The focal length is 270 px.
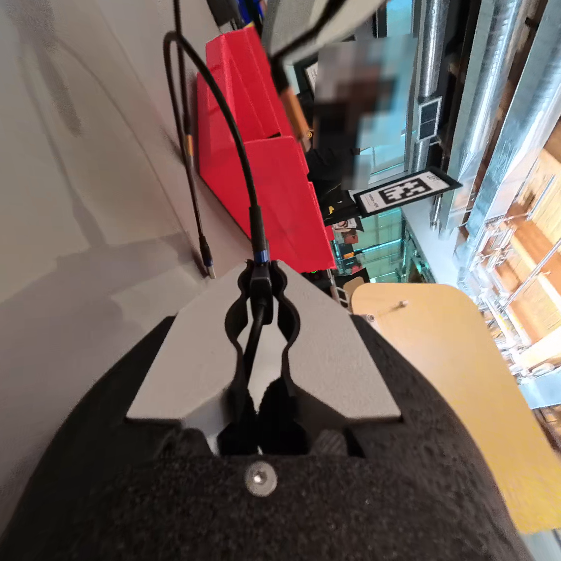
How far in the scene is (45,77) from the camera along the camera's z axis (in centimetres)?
13.3

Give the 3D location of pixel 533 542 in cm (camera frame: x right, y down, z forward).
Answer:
(411.2, 429.1, 449.7)

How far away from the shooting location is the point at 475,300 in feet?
15.668

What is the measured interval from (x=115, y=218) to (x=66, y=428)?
12.6 cm

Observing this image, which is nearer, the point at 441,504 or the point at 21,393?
the point at 441,504

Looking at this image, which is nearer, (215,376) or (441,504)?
(441,504)

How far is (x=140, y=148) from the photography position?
0.641 ft

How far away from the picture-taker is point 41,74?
0.433 ft

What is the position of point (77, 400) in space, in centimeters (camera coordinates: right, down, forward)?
(-8.2, 4.8, 10.2)

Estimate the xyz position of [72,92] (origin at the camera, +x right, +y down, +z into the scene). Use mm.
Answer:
(-115, -104, 148)

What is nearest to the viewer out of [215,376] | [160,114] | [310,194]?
[215,376]

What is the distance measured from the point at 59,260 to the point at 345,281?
311.5 centimetres

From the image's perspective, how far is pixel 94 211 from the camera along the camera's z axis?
139 millimetres

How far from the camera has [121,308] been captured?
13.7cm

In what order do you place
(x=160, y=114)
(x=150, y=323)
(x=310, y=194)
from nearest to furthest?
(x=150, y=323), (x=160, y=114), (x=310, y=194)

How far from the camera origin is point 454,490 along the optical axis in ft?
0.169

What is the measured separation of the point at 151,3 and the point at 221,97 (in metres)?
0.264

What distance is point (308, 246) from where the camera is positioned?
16.37 inches

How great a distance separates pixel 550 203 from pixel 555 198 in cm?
10.2

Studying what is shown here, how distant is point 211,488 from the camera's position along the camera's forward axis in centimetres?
4.6

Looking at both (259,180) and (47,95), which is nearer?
(47,95)

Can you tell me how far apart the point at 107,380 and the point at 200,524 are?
4.5cm
